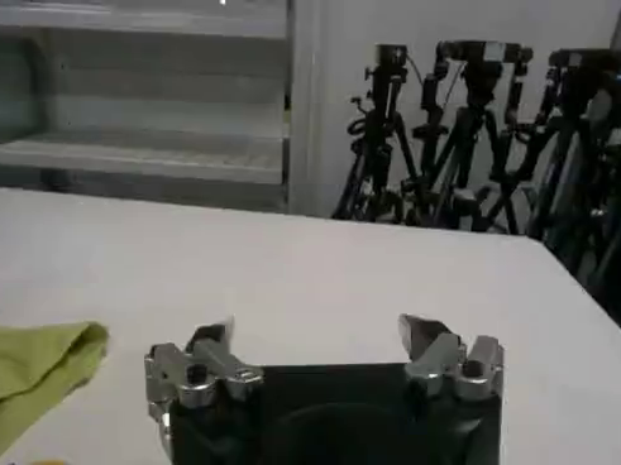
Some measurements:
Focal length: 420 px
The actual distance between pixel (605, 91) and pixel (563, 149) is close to 6.5 inches.
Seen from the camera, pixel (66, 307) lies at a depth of 16.0 inches.
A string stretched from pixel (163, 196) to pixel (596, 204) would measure 53.5 inches.
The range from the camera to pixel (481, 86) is 44.5 inches.
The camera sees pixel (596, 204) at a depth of 43.3 inches.
